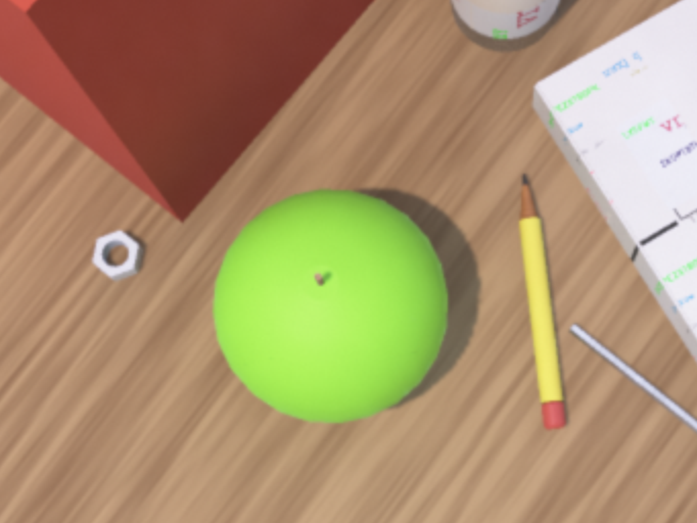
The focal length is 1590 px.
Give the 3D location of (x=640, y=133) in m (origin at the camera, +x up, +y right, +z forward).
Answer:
(0.048, 0.110, 0.591)

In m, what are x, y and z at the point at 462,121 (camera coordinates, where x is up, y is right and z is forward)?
(0.055, 0.045, 0.625)

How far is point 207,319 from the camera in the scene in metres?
0.61

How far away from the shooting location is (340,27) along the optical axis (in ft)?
2.06

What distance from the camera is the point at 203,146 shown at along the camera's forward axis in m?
0.59

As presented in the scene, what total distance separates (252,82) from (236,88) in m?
0.01

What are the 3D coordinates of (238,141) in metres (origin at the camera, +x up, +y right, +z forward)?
(0.046, -0.042, 0.616)

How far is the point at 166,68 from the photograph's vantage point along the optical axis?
1.675 ft

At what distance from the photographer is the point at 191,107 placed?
551mm

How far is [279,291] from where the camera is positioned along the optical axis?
53.8 centimetres

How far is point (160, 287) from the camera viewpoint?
620 mm

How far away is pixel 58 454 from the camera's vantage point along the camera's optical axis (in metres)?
0.61

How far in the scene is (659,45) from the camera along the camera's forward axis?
23.56 inches
